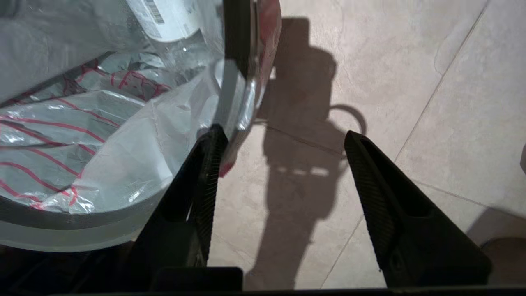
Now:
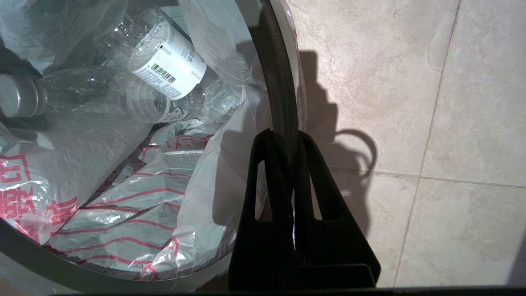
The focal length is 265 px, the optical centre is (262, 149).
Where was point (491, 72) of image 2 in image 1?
[486, 88]
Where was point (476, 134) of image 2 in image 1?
[452, 144]
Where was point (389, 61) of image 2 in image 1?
[398, 50]
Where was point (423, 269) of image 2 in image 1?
[365, 254]
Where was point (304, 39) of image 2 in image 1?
[321, 0]
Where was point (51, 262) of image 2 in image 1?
out of view
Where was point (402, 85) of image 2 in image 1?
[402, 78]
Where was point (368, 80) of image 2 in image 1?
[372, 64]
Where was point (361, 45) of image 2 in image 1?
[376, 24]
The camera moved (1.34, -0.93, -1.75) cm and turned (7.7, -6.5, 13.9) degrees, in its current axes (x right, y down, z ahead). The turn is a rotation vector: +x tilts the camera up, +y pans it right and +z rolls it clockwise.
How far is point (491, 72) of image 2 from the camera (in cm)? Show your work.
Match in image 1: (486, 88)
Lens distortion: small
Without the rotation = (486, 88) rotated by (-7.7, 6.5, -13.9) degrees = (514, 61)
Disparity in x = 514 - 491 = 23 px
Pixels from centre = 514 - 262 = 252 px
Depth = (focal length · move right - pixels from centre · move ahead) / disparity = (265 · 1.34 - 252 · (-1.75)) / 23 = (355.1 - (-441)) / 23 = 796.1 / 23 = 34.6 cm
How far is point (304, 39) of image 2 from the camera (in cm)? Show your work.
Match in image 1: (321, 0)
Lens distortion: small
Without the rotation = (321, 0) rotated by (-7.7, 6.5, -13.9) degrees = (316, 28)
Disparity in x = 316 - 304 = 12 px
Pixels from centre = 316 - 262 = 54 px
Depth = (focal length · move right - pixels from centre · move ahead) / disparity = (265 · 1.34 - 54 · (-1.75)) / 12 = (355.1 - (-94.5)) / 12 = 449.6 / 12 = 37.5 cm
